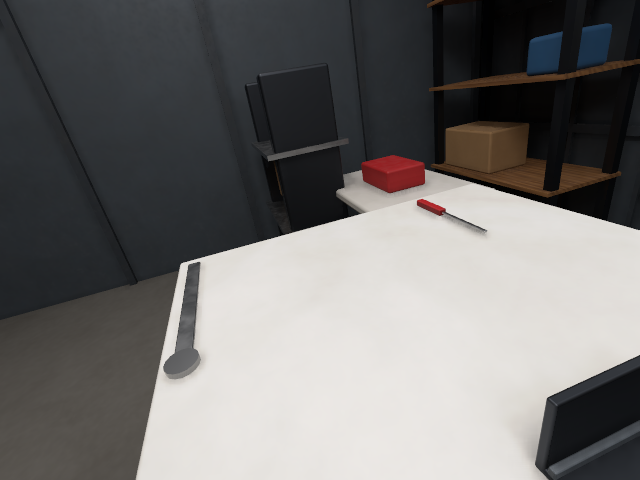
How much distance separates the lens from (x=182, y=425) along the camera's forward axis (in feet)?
1.591

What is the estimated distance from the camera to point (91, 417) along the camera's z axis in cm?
160.5

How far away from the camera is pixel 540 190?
2113 mm

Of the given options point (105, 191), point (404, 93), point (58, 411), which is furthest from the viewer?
point (404, 93)

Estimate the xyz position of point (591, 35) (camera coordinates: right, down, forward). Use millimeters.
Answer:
(1516, -1142, 1809)

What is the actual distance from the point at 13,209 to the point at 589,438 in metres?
3.354

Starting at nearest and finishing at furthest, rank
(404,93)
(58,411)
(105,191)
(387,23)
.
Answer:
(58,411) < (105,191) < (387,23) < (404,93)

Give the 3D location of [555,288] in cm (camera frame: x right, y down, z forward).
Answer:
(45.3, 9.3, 62.3)

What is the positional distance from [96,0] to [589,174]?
3529 millimetres

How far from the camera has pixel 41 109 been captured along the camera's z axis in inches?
89.43

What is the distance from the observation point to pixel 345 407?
1.533ft

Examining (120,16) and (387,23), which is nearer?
(120,16)

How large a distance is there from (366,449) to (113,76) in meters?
2.848

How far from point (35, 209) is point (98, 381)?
1.527m

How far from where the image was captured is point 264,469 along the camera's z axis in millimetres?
407

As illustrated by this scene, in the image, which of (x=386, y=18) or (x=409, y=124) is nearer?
(x=386, y=18)

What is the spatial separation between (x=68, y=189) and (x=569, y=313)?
3.095 m

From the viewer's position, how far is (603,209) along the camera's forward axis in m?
2.269

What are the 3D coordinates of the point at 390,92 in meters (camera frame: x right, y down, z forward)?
(0.644, -1.348, 2.959)

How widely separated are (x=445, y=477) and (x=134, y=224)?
2.928 m

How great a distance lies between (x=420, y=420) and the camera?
0.431m

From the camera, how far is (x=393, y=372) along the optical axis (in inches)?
20.02

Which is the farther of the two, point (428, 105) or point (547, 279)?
point (428, 105)
